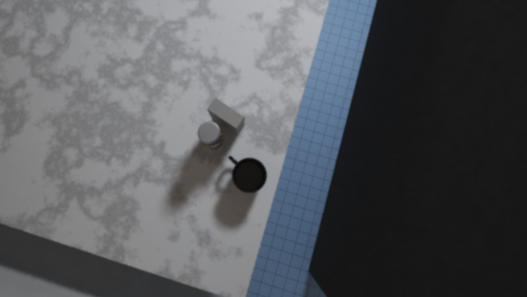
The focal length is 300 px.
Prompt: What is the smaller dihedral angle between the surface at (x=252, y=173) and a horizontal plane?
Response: ~0°.

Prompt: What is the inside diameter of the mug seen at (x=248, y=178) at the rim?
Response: ~8 centimetres.

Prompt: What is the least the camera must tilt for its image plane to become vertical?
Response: ~83°.

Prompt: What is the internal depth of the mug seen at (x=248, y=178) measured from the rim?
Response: ~7 centimetres.

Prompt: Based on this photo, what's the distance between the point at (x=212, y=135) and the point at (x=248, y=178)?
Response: ~18 centimetres.

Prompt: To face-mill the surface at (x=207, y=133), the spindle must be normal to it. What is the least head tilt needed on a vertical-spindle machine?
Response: ~0°.

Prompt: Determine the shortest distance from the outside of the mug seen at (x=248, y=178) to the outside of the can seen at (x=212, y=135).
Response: ~4 centimetres.

